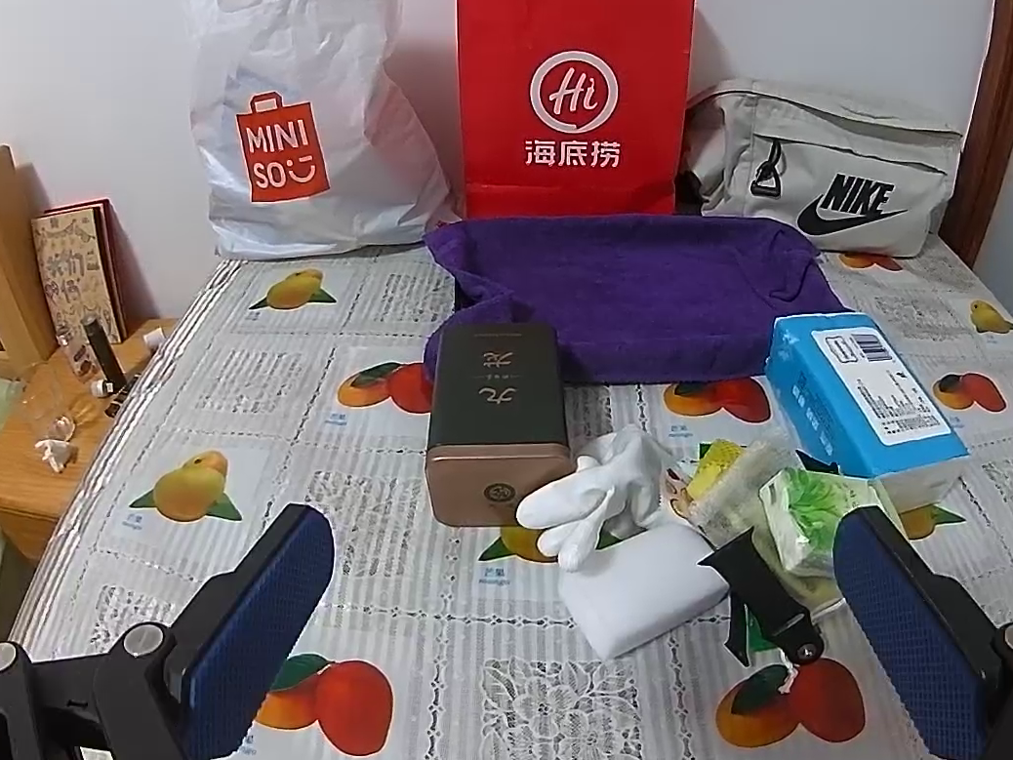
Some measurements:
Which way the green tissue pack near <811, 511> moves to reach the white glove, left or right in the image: left.
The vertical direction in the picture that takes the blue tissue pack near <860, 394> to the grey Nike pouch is up.
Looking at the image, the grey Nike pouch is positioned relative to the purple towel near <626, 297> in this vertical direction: up.
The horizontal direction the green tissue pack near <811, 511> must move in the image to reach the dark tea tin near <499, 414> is left.
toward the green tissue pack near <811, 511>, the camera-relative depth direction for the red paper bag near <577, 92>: closer
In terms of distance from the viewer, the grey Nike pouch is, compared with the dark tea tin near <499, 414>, farther.
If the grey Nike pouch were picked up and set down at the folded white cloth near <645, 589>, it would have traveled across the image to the left.
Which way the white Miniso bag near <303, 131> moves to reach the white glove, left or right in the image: right.
